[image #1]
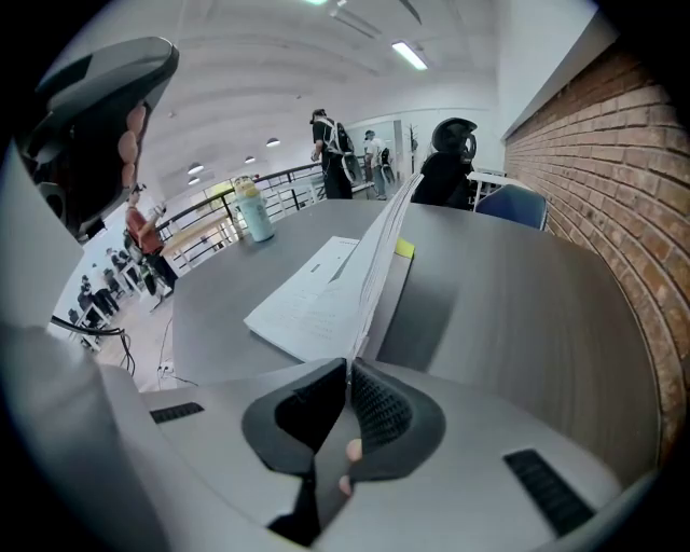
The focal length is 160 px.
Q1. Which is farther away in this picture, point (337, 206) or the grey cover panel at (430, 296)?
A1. Point (337, 206)

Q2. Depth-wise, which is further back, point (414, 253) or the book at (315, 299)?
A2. Point (414, 253)

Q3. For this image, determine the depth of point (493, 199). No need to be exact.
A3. 75 centimeters

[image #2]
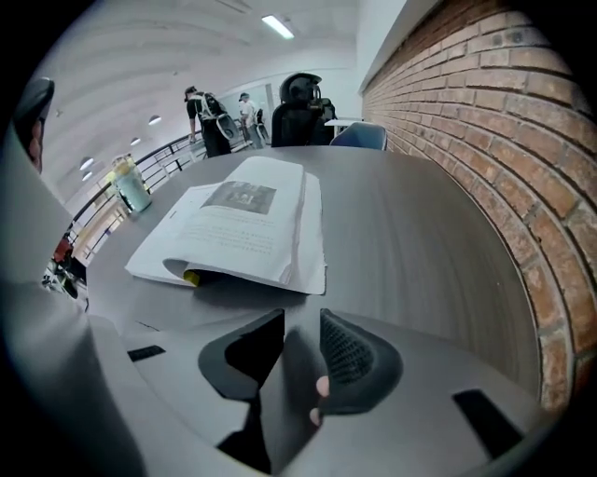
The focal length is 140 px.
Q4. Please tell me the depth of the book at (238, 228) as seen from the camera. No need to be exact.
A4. 16 centimeters

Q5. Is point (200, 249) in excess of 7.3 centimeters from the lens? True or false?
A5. True

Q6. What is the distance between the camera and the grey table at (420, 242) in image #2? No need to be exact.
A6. 17 centimeters

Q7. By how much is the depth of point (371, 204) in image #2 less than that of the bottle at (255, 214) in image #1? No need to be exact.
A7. 23 centimeters

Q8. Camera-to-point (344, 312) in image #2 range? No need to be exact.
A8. 13 centimeters

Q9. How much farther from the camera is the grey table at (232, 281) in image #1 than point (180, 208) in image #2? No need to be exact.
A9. 9 centimeters

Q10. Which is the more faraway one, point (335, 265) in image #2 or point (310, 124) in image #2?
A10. Point (310, 124) in image #2

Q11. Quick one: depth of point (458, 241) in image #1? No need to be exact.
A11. 33 centimeters

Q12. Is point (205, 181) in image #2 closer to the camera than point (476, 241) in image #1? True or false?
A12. False

